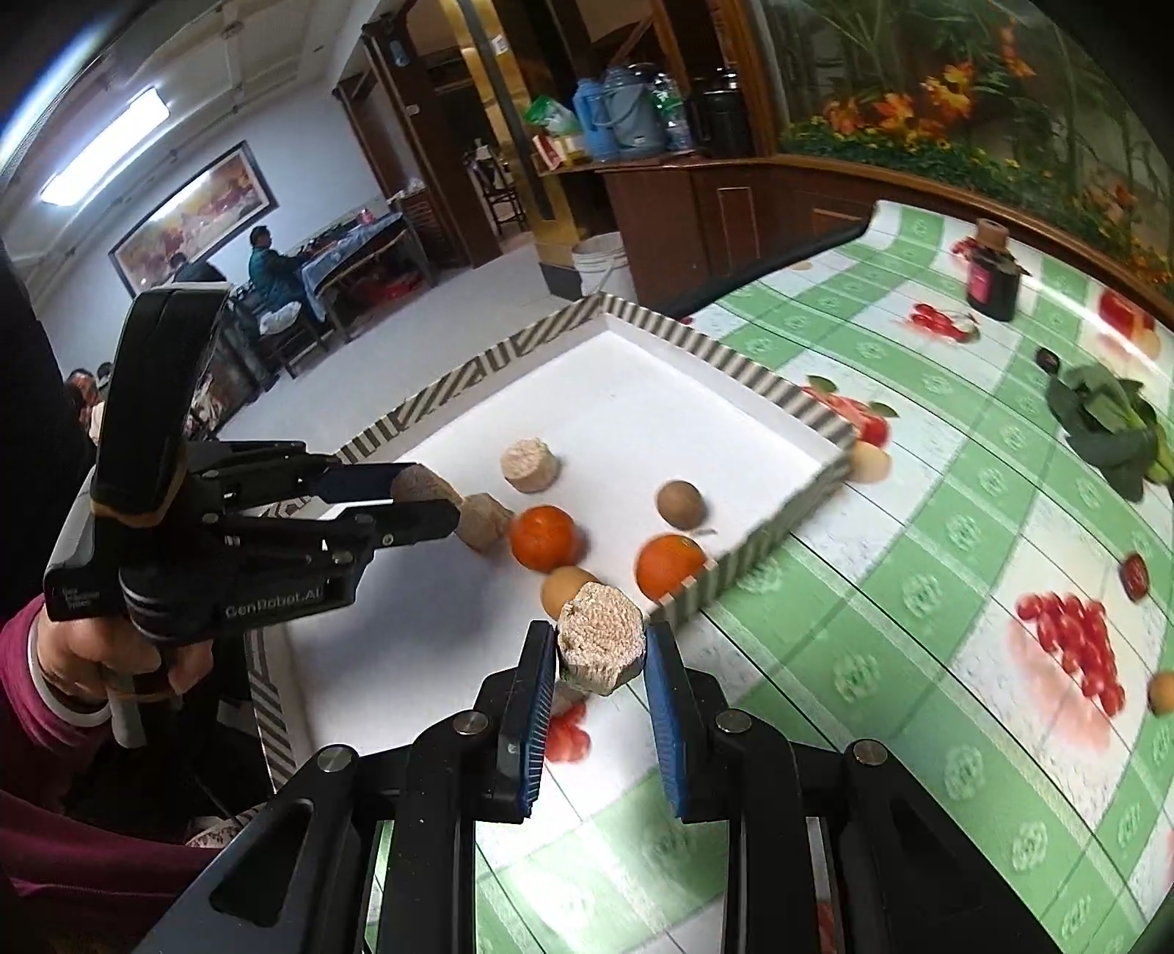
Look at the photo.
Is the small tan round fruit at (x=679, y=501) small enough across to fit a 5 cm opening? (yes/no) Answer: yes
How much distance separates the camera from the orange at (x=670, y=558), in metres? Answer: 0.183
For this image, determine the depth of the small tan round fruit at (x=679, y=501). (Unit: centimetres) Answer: 21.0
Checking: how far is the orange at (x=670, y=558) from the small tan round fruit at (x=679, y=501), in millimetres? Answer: 37
